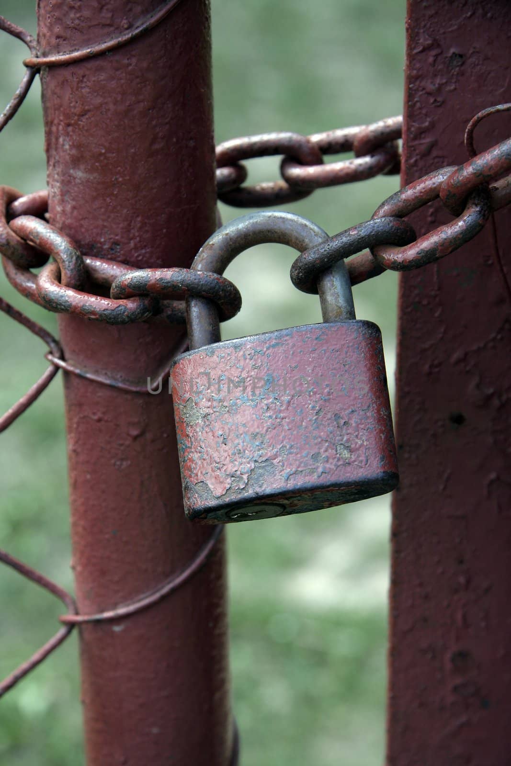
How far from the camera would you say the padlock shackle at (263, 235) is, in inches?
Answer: Roughly 12.5 in.
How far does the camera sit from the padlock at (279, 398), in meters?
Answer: Close to 0.307 m.
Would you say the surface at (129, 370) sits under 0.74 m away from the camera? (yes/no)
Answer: yes
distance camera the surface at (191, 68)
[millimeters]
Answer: Roughly 319 mm from the viewpoint.
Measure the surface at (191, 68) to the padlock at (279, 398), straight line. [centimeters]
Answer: Best guess: 8.5 cm.
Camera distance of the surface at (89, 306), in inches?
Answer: Maybe 12.1 in.
